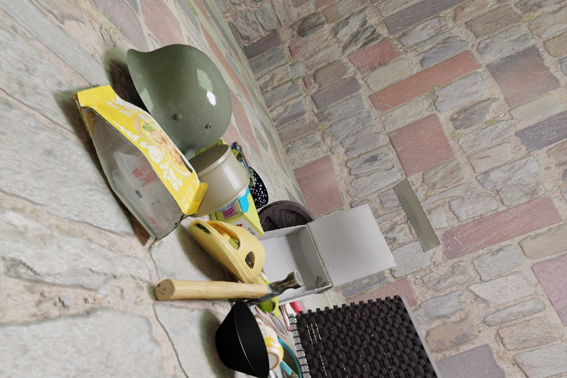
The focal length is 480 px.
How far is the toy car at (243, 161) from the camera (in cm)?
105.1
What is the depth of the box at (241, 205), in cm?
107.9
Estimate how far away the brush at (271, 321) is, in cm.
92.6
